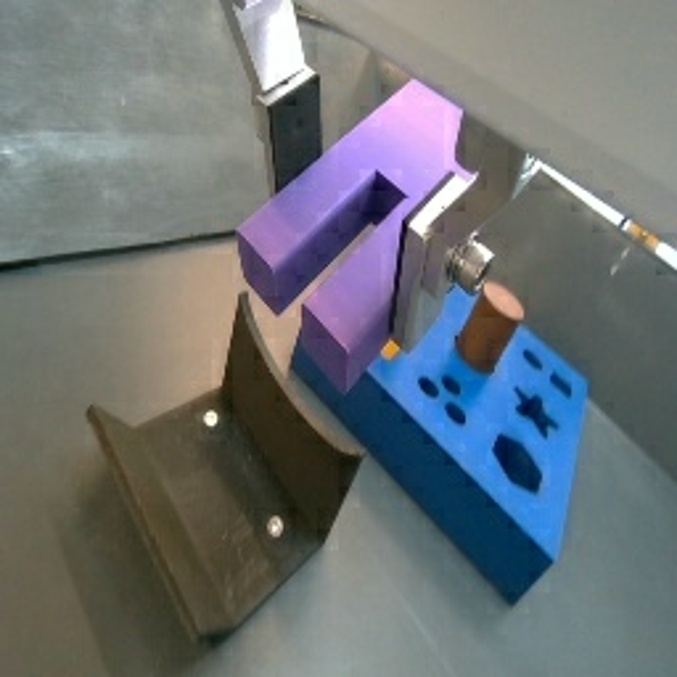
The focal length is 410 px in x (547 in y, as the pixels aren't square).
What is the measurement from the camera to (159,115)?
413 mm

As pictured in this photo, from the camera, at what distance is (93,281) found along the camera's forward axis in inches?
13.80

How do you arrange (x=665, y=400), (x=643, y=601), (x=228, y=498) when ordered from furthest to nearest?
(x=665, y=400)
(x=643, y=601)
(x=228, y=498)

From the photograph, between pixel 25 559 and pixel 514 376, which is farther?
pixel 514 376

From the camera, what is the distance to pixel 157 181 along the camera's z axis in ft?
1.33

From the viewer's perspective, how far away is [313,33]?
1.883ft

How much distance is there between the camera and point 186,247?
0.42 m

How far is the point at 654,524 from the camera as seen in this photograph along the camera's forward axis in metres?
0.42

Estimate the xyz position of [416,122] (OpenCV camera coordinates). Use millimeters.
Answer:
(35, -65, 165)

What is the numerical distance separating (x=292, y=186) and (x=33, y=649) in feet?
0.67

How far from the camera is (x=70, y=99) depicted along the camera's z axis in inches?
14.11

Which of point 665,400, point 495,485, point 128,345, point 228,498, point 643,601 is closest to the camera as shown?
point 228,498

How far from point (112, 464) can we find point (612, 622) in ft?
1.24

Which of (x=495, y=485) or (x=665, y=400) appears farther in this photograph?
(x=665, y=400)

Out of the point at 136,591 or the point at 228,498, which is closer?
the point at 136,591

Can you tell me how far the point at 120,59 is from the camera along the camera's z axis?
39.1 centimetres

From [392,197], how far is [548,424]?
299mm

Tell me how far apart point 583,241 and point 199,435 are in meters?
0.50

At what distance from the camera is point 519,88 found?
6.6cm

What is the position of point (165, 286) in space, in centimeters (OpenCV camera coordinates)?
(-15.2, -3.6, 37.8)

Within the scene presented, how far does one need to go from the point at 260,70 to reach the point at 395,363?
235 mm

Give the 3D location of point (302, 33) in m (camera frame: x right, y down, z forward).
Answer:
(-0.038, -0.314, 0.561)

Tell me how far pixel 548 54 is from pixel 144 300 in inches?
14.01
